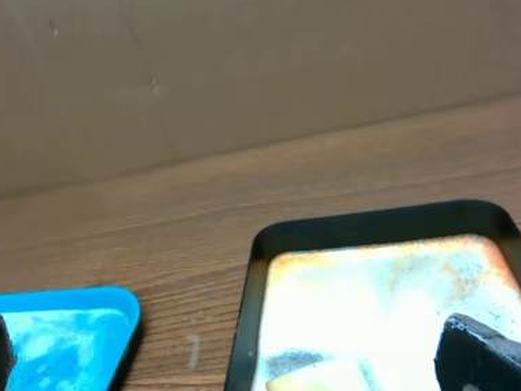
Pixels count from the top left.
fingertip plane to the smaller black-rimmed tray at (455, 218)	23.0 centimeters
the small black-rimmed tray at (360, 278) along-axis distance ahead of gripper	20.5 centimeters
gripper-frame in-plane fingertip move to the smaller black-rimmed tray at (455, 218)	Right by 18.1 centimeters, down by 10.3 centimeters
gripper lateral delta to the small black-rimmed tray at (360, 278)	Right by 10.5 centimeters
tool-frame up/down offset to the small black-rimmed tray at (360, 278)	Down by 14.2 centimeters
